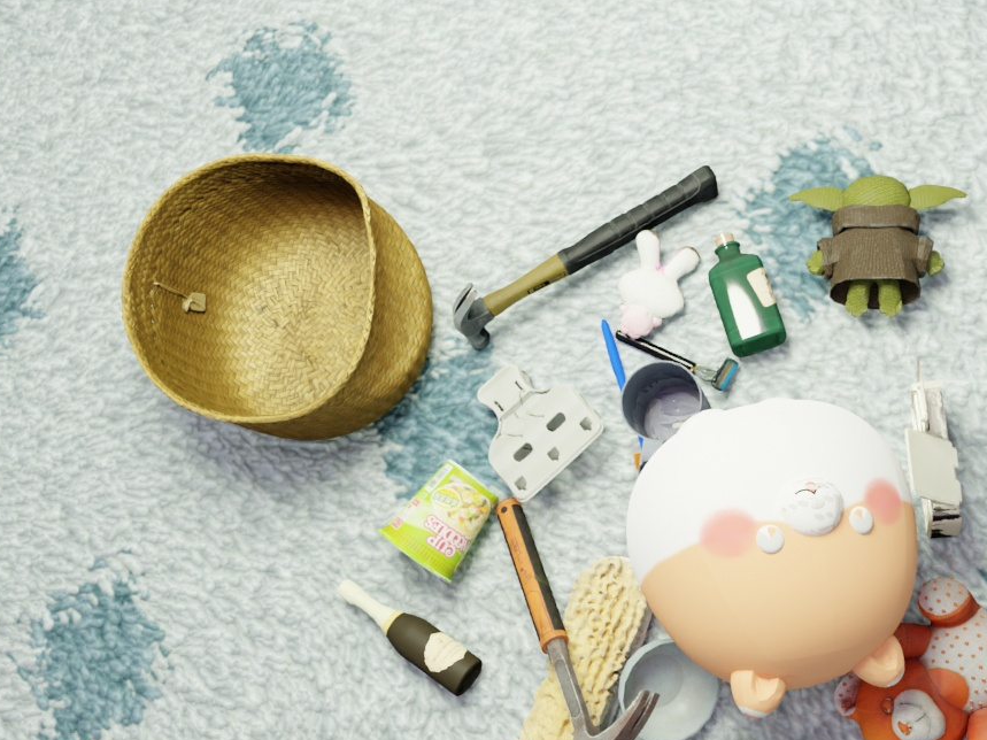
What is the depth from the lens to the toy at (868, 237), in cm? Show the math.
Opposite edges: (790, 196), (966, 196)
Actual span parallel to the image plane ≈ 18.4 cm
Span in the image = 966 - 790 = 176 px
Focal length ≈ 1050 px
Depth = focal length * actual span / span in the image = 1050 * 18.4 / 176 = 109.8 cm
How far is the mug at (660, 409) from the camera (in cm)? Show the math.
Opposite edges: (636, 466), (709, 401)
Actual span parallel to the image plane ≈ 10.1 cm
Span in the image = sqrt((709 - 636)^2 + (466 - 401)^2) = 98 px
Depth = focal length * actual span / span in the image = 1050 * 10.1 / 98 = 108.2 cm
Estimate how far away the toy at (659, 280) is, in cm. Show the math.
Opposite edges: (657, 236), (621, 331)
Actual span parallel to the image plane ≈ 11.3 cm
Span in the image = sqrt((657 - 621)^2 + (331 - 236)^2) = 102 px
Depth = focal length * actual span / span in the image = 1050 * 11.3 / 102 = 116.3 cm
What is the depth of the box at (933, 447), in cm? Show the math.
Opposite edges: (918, 358), (937, 537)
Actual span parallel to the image plane ≈ 17.0 cm
Span in the image = sqrt((937 - 918)^2 + (537 - 358)^2) = 180 px
Depth = focal length * actual span / span in the image = 1050 * 17.0 / 180 = 99.2 cm
